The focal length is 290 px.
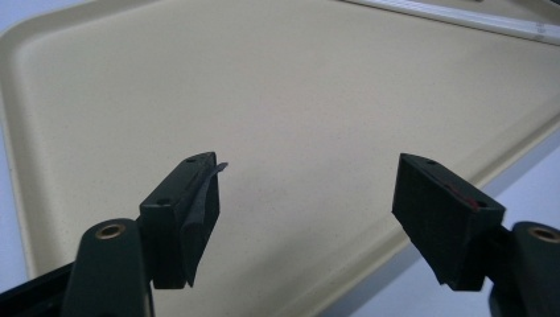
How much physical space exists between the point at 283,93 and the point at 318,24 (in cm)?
10.6

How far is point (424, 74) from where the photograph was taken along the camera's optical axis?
0.864ft

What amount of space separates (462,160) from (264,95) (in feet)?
0.544

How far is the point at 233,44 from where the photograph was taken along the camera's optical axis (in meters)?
0.292

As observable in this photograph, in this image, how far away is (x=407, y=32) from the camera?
0.294 metres

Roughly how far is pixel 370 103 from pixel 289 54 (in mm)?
94

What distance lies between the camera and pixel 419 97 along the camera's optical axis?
0.249m

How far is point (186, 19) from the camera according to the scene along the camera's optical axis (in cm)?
31.6

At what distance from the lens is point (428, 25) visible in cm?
30.0

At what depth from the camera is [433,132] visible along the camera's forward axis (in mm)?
228

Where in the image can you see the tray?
(40, 198)

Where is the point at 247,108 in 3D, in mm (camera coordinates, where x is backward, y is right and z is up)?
(-248, -27, 42)

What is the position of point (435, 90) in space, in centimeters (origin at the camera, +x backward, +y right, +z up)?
(-25.3, 13.9, 6.0)

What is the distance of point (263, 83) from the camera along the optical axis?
262mm

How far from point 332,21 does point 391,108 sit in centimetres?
12.9

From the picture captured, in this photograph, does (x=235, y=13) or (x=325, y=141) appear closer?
(x=325, y=141)
